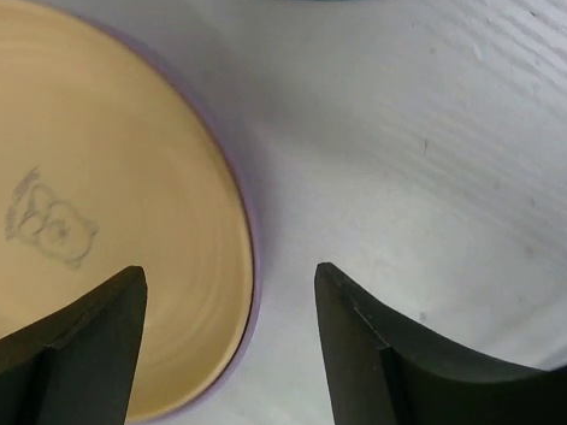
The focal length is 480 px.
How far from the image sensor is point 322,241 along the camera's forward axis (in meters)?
0.204

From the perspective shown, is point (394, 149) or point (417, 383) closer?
point (417, 383)

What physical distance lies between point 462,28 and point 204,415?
0.220m

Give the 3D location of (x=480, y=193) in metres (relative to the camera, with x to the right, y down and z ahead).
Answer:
(0.074, -0.007, 0.184)

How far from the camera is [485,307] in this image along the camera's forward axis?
20.0 cm

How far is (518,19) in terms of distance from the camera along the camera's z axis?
16.2 centimetres

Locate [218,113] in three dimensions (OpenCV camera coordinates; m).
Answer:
(-0.027, -0.040, 0.194)

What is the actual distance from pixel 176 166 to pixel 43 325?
0.114 m

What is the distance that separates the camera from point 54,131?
20.5cm

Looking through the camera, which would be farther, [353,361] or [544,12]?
[544,12]

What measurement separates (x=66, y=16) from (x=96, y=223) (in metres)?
0.098

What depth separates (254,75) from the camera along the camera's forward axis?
0.185 m

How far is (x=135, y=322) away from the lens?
0.428ft

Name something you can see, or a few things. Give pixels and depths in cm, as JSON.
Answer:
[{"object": "pale yellow plate", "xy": [40, 208], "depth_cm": 22.3}]

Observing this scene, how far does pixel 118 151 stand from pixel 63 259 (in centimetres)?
7.0

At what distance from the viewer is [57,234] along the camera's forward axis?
0.741ft

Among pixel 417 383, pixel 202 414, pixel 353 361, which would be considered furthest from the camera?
pixel 202 414

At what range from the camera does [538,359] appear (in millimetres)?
203
